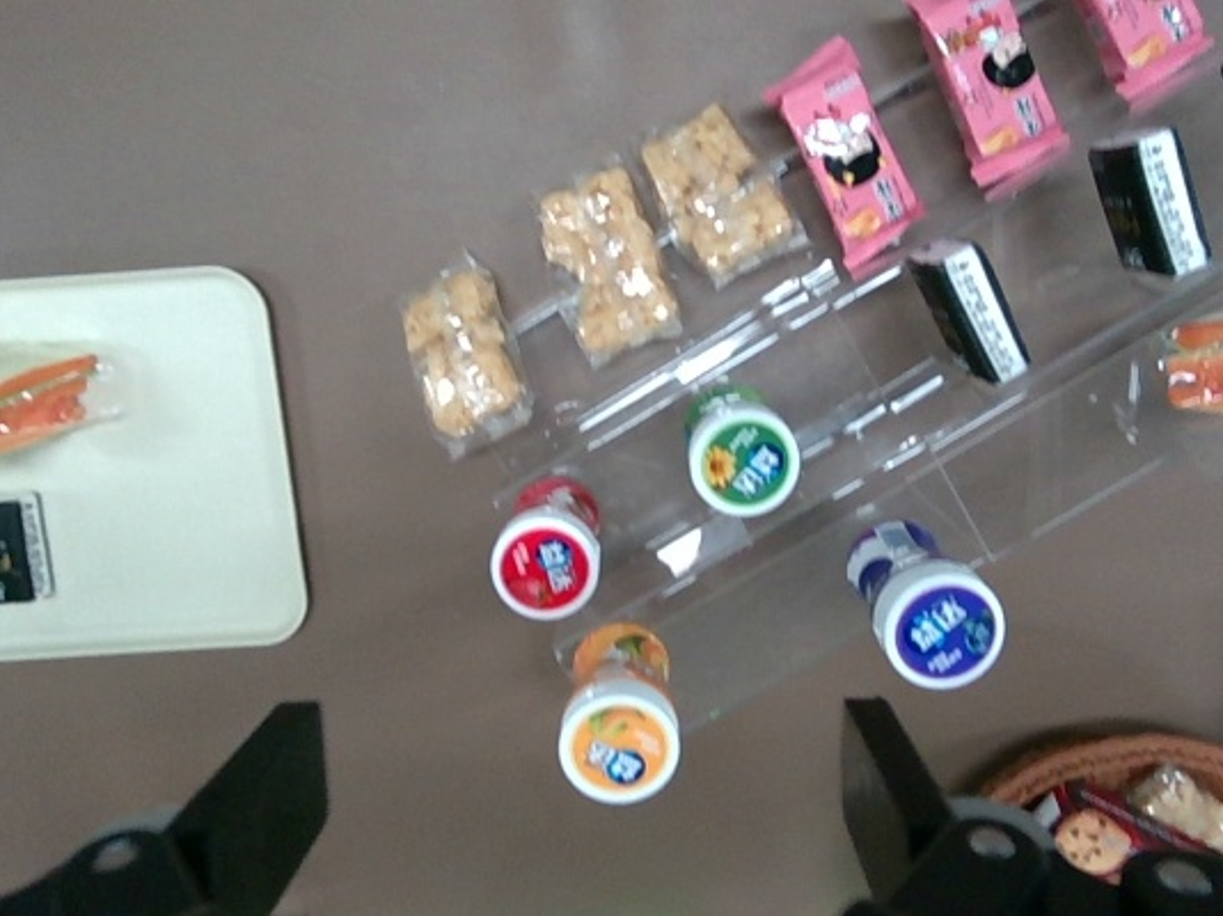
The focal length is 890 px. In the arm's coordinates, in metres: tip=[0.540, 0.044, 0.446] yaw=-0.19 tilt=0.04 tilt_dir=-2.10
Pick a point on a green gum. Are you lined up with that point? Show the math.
Green gum: pixel (743, 454)
Going straight down, the gripper lands at: (644, 371)
Offset right in the picture ≈ 0.052 m
Offset up in the picture ≈ -0.021 m
Picture right, in the arm's axes = (cos(yaw), sin(yaw)) = (cos(-0.19), sin(-0.19)) = (0.982, -0.189)
Picture up, in the arm's axes = (-sin(yaw), cos(yaw)) = (0.189, 0.982)
Move = offset right × picture right + offset up × picture up = 0.052 × (0.982, -0.189) + (-0.021) × (0.189, 0.982) = (0.047, -0.030) m
New position = tip + move = (0.540, 0.044) + (0.047, -0.030) = (0.587, 0.014) m
Length of the move = √(0.047² + (-0.030)²) = 0.056 m
Lined up (within 0.02 m)? 0.056 ≥ 0.02, so no
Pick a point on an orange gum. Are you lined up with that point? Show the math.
Orange gum: pixel (619, 738)
Going straight down, the gripper lands at: (644, 371)
Offset right in the picture ≈ -0.008 m
Offset up in the picture ≈ -0.136 m
Picture right, in the arm's axes = (cos(yaw), sin(yaw)) = (cos(-0.19), sin(-0.19)) = (0.982, -0.189)
Picture up, in the arm's axes = (-sin(yaw), cos(yaw)) = (0.189, 0.982)
Move = offset right × picture right + offset up × picture up = -0.008 × (0.982, -0.189) + (-0.136) × (0.189, 0.982) = (-0.034, -0.132) m
New position = tip + move = (0.540, 0.044) + (-0.034, -0.132) = (0.506, -0.088) m
Length of the move = √((-0.034)² + (-0.132)²) = 0.136 m
Lined up (within 0.02 m)? 0.136 ≥ 0.02, so no
